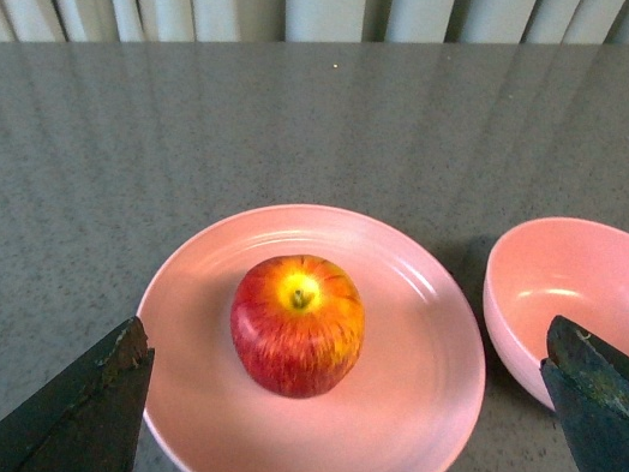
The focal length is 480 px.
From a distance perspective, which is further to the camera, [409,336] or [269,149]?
[269,149]

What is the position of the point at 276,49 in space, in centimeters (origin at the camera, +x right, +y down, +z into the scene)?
(-4.6, -22.3, 56.5)

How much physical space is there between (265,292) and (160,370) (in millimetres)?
75

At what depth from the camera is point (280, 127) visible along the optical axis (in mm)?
453

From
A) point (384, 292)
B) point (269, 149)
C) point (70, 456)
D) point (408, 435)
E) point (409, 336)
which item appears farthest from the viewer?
point (269, 149)

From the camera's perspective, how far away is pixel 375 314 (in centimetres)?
30.5

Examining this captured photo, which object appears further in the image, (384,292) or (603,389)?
(384,292)

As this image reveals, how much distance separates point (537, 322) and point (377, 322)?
0.343ft

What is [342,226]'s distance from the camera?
336 mm

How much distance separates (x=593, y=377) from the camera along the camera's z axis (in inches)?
3.41

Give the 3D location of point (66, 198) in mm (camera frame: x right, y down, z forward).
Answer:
(-191, -29, 359)

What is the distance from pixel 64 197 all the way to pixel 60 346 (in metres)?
0.135

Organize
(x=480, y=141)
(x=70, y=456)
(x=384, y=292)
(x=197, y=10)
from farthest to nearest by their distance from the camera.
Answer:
(x=197, y=10) → (x=480, y=141) → (x=384, y=292) → (x=70, y=456)

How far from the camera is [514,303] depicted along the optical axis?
31.5cm

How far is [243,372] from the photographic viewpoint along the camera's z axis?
270 mm

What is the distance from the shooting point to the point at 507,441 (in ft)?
0.864

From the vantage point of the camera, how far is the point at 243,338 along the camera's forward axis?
22.7 cm

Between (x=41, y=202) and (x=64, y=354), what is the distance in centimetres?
14.2

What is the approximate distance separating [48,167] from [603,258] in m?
0.417

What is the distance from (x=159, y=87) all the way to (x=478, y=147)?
326 mm

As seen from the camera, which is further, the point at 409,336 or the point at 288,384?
the point at 409,336

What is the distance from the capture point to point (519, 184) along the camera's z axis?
16.74 inches

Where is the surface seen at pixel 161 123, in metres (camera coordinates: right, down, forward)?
(-0.144, -0.106, 0.442)
